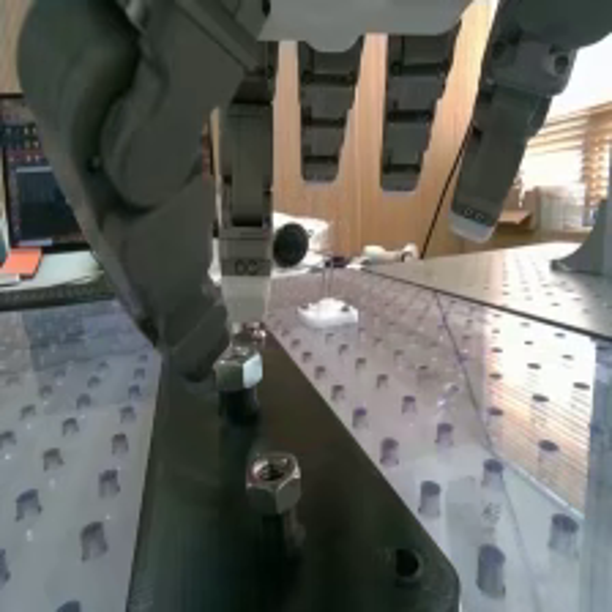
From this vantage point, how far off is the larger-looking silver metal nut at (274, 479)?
92mm, roughly.
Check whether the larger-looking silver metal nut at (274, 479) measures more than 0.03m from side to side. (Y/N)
N
